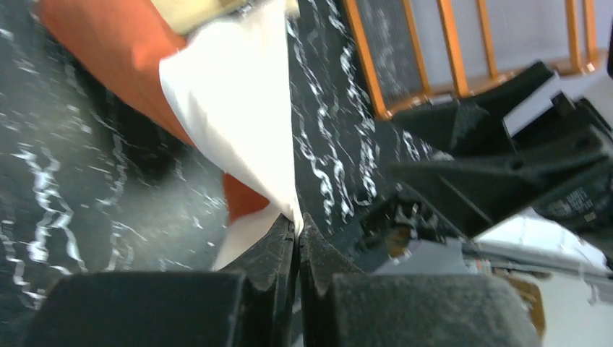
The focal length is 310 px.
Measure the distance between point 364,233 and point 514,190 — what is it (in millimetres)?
414

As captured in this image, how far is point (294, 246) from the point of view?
3.90 inches

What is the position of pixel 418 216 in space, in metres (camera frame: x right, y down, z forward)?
(0.220, 0.075, 0.586)

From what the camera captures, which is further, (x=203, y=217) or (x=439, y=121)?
(x=203, y=217)

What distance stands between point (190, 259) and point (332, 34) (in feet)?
1.40

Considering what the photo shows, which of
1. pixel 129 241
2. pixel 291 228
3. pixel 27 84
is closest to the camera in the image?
pixel 291 228

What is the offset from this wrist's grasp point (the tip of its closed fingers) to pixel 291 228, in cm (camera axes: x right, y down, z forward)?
(-0.1, 0.1, -3.7)

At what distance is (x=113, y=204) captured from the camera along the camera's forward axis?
345 mm

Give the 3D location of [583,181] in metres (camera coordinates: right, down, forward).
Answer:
(0.161, 0.003, 0.176)

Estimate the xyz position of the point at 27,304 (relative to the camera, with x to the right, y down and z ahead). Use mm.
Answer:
(-268, 126, 303)

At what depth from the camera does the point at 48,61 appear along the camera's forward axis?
307mm

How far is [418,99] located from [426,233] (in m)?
0.26

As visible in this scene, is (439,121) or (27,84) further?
(27,84)

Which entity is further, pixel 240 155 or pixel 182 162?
pixel 182 162

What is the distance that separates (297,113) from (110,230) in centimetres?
30.3

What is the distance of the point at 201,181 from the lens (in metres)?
0.41

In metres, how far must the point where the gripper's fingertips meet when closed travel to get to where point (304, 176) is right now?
0.36

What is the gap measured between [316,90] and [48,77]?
0.35 metres

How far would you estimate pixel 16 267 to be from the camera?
0.974ft

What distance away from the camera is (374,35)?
592mm

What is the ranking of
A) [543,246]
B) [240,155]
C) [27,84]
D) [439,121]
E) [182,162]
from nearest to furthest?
1. [240,155]
2. [439,121]
3. [27,84]
4. [182,162]
5. [543,246]

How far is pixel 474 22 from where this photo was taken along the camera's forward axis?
0.56 metres

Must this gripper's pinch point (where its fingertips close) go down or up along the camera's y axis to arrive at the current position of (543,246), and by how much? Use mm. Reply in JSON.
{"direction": "down", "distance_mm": 89}

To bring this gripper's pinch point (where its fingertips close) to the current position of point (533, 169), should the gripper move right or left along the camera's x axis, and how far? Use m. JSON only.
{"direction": "right", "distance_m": 0.140}

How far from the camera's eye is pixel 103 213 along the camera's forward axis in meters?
0.34

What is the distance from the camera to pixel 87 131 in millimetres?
329

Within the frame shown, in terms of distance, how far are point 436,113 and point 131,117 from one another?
322 mm
